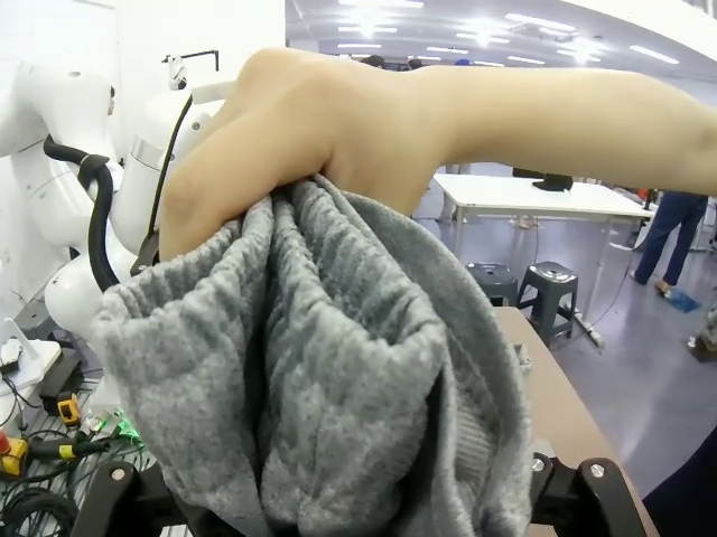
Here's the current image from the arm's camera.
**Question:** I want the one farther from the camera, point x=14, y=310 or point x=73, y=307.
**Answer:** Point x=14, y=310.

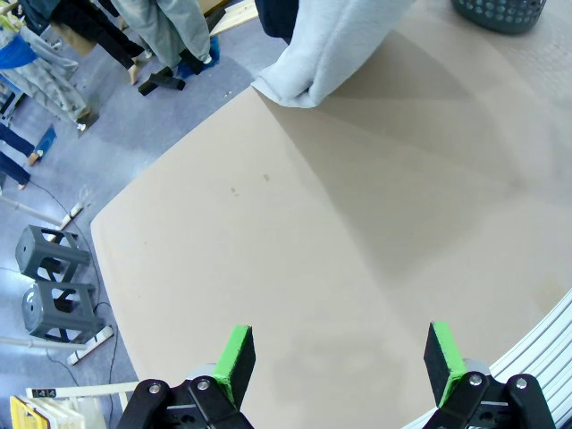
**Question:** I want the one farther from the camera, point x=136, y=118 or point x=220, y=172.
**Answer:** Point x=136, y=118.

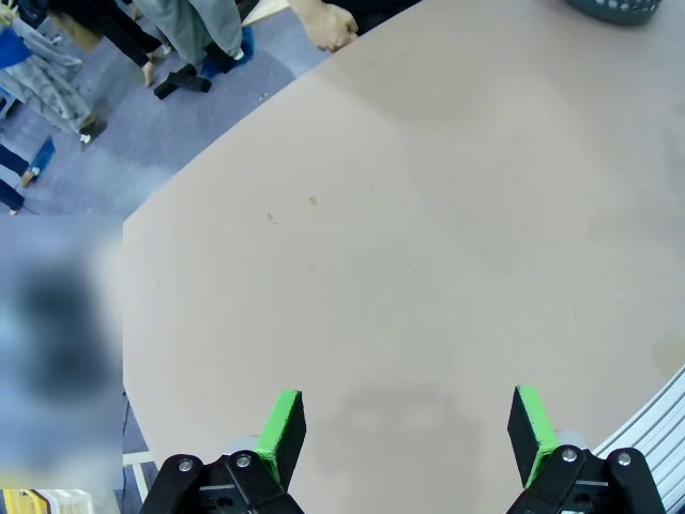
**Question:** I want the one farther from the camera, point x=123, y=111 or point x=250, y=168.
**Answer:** Point x=123, y=111.

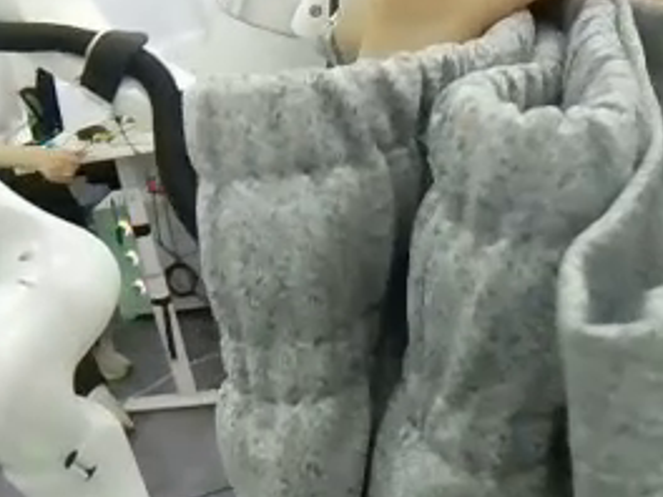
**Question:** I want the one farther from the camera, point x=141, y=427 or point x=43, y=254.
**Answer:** Point x=141, y=427.

